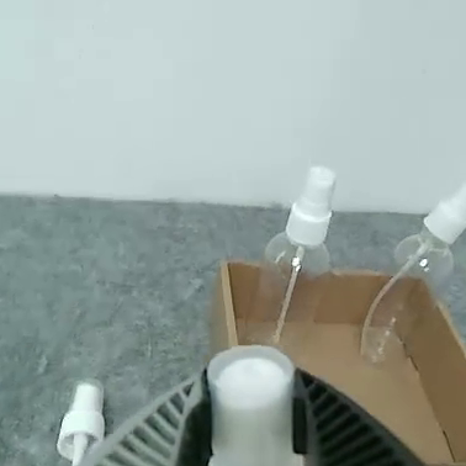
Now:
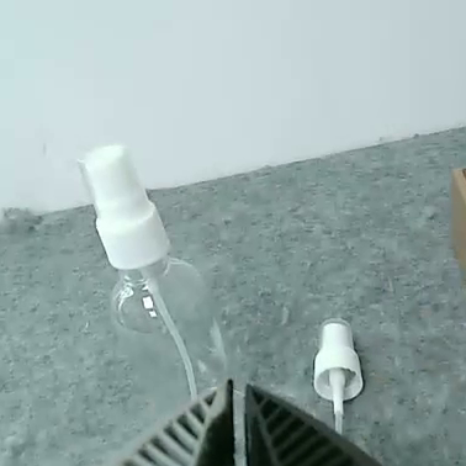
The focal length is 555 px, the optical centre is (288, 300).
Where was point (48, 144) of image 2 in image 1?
out of view
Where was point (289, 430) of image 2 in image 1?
on the gripper
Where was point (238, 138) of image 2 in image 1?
[28, 161]
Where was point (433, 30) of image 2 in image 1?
[231, 122]
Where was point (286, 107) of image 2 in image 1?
[85, 147]
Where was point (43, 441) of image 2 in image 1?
out of view
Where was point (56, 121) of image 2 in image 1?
out of view
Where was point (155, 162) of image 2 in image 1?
out of view
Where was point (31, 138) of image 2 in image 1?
out of view
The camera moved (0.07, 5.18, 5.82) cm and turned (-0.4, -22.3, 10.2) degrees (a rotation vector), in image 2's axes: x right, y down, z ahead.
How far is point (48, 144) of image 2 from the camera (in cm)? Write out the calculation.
Match in image 1: out of view, so can't triangulate
Depth by eye ≈ 58.6 cm
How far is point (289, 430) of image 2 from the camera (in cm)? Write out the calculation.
Match in image 1: it moves with the camera, so can't triangulate
Depth by eye ≈ 11.3 cm
